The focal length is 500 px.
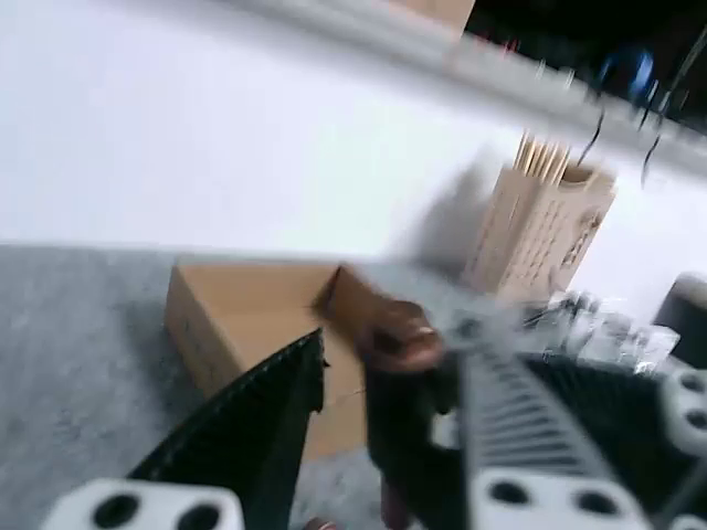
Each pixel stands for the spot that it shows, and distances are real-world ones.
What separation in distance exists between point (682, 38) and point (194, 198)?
1.059 m

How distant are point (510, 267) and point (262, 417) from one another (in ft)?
1.926

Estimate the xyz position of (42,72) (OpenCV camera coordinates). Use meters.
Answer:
(-0.248, -0.155, 0.398)

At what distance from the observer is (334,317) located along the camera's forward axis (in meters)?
0.467

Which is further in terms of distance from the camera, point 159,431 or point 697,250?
point 697,250

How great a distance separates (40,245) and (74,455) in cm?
25.7

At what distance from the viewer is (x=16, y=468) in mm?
245

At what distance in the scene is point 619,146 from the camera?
804mm

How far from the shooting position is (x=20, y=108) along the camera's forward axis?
40.1cm

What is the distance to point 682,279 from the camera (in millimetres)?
1129

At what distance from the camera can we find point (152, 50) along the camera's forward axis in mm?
432

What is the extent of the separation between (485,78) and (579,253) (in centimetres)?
27.0

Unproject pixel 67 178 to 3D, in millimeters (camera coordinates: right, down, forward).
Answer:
(-251, -78, 441)

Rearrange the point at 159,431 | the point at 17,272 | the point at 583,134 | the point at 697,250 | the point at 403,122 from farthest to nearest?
the point at 697,250 → the point at 583,134 → the point at 403,122 → the point at 17,272 → the point at 159,431

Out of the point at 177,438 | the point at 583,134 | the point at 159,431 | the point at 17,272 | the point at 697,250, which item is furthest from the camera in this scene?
the point at 697,250

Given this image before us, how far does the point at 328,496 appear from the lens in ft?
0.940

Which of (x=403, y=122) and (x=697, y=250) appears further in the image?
(x=697, y=250)

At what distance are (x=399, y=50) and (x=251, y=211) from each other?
23.9cm

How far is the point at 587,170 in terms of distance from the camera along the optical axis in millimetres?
689

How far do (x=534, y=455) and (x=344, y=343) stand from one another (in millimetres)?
358

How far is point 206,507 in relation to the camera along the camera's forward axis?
7.1cm

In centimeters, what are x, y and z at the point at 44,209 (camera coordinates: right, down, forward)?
(-27.2, -5.1, 44.2)
